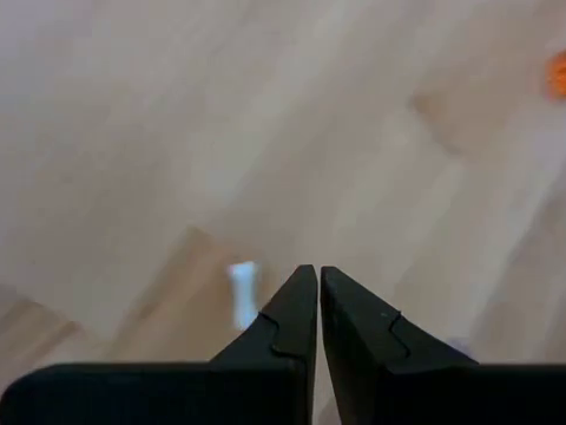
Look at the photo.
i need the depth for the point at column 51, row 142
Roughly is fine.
0.12 m
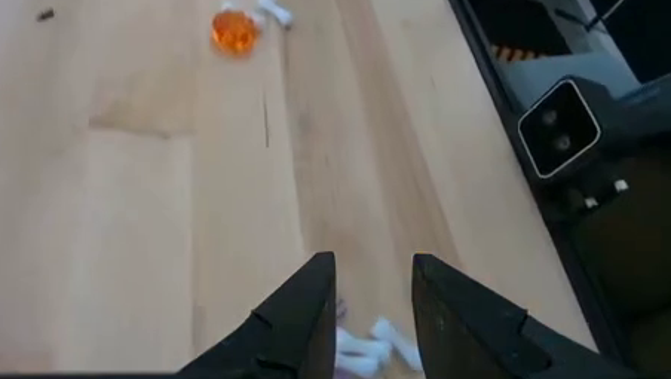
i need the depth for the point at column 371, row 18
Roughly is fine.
0.32 m
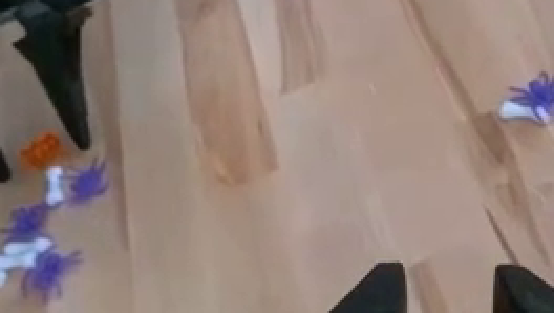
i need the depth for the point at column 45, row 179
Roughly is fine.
0.42 m
